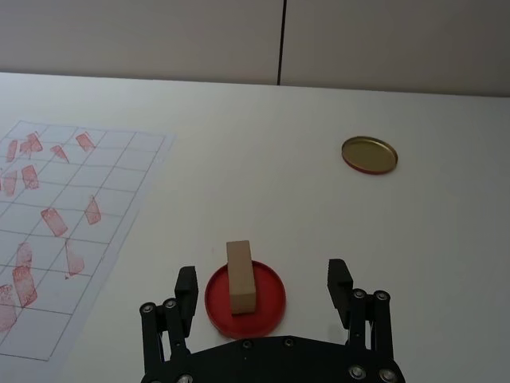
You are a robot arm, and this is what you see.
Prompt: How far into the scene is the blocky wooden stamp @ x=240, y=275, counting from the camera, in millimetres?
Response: 227 millimetres

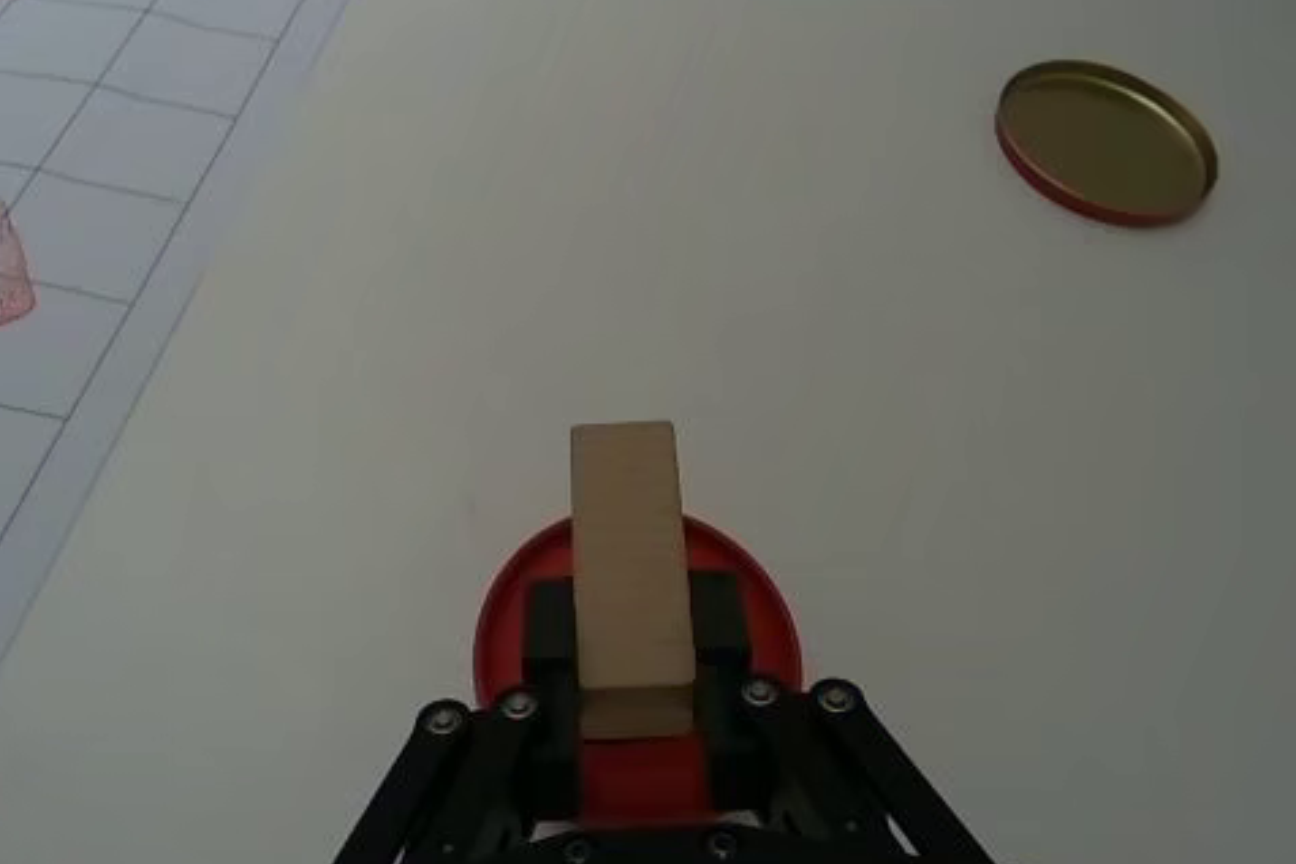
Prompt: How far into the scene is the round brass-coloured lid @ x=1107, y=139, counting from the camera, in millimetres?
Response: 313 millimetres

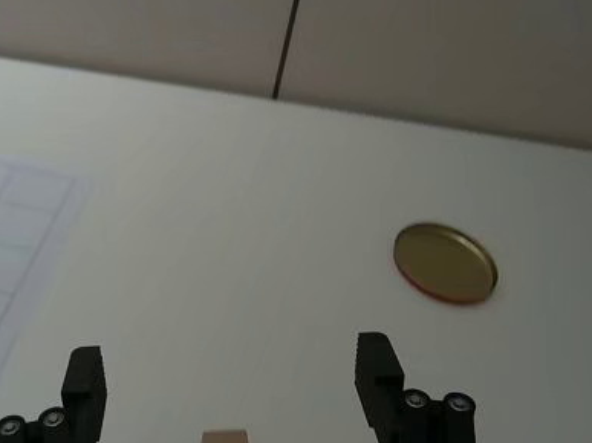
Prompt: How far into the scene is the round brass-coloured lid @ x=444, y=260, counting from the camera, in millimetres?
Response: 372 millimetres

